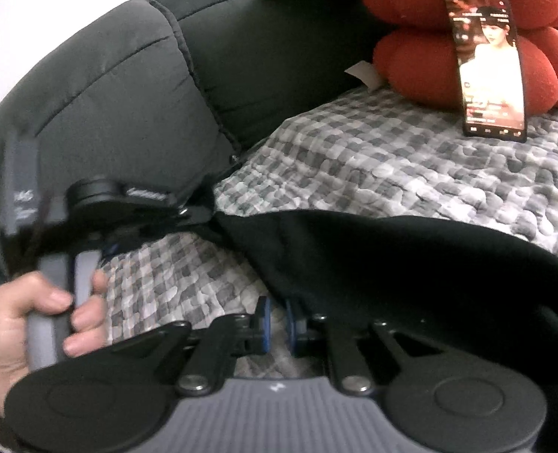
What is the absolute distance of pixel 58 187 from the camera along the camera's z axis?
1.113 ft

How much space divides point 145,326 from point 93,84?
39.0 centimetres

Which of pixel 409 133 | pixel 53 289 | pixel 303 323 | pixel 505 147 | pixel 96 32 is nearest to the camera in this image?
pixel 303 323

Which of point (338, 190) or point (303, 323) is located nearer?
point (303, 323)

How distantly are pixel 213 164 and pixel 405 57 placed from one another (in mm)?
324

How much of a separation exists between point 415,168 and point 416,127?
9.0 cm

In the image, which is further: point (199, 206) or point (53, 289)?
point (199, 206)

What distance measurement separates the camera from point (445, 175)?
7.78 inches

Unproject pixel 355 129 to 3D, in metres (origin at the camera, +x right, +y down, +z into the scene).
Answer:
(0.089, -0.114, 0.302)

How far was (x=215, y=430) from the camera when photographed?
0.040m

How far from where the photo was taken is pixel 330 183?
0.845 feet

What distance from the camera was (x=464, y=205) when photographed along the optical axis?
16.7 centimetres

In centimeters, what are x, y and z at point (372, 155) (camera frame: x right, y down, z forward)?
(8.7, -6.6, 24.3)

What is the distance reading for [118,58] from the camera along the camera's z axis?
1.127ft

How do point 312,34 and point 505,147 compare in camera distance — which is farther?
point 312,34

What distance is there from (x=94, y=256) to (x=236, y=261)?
0.123 metres

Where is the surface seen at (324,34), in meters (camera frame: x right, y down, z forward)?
(0.081, -0.345, 0.406)

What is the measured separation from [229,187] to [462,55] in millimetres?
329

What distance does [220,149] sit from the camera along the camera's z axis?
1.422 ft

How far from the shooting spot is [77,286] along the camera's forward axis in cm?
15.1

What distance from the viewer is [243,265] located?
0.776ft

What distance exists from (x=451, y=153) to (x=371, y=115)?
14.2 centimetres

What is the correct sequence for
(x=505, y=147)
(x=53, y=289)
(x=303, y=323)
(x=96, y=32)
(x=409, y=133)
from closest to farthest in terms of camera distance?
(x=303, y=323)
(x=53, y=289)
(x=505, y=147)
(x=409, y=133)
(x=96, y=32)
